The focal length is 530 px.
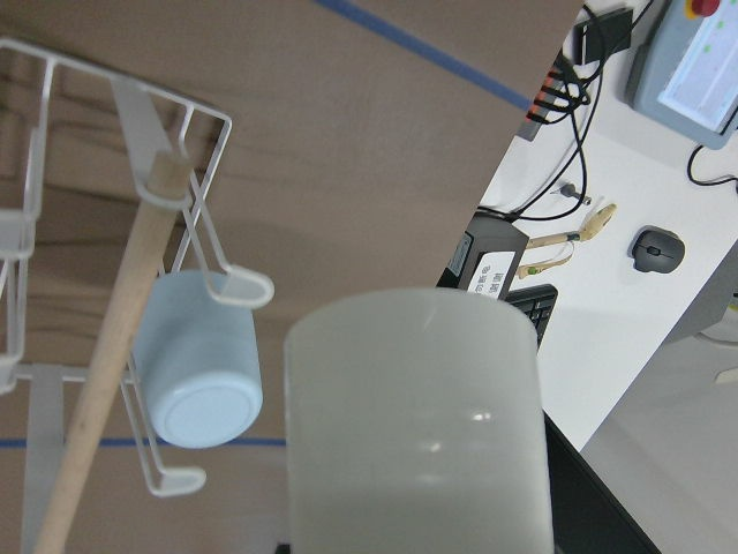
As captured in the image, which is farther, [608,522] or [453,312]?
[608,522]

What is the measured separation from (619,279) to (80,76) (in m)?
0.789

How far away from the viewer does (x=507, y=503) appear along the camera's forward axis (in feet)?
0.380

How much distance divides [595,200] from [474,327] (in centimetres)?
66.4

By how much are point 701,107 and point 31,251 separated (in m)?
0.746

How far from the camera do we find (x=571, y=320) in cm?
84.9

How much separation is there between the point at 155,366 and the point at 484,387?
205 mm

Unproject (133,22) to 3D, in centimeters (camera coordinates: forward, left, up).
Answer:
(31.0, 13.8, 14.7)

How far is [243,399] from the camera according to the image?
0.283 meters

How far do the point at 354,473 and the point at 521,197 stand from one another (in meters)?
0.590

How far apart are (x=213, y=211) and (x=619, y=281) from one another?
2.259ft

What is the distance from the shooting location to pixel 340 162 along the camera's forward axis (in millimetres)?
414

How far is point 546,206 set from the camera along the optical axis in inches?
26.93

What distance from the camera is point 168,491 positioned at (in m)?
0.298

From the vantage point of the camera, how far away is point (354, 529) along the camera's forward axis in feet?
0.372

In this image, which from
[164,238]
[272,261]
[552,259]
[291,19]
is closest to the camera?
[164,238]

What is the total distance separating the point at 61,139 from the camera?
1.063 feet

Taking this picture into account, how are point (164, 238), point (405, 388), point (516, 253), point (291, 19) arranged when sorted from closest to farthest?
1. point (405, 388)
2. point (164, 238)
3. point (291, 19)
4. point (516, 253)

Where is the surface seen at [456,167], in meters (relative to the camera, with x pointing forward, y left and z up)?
(0.464, -0.075, 0.093)

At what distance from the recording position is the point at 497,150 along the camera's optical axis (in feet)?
1.552

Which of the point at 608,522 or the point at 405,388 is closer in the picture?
the point at 405,388

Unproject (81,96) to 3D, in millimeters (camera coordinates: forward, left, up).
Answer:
(316, 172, 106)

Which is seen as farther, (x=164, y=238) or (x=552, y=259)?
(x=552, y=259)
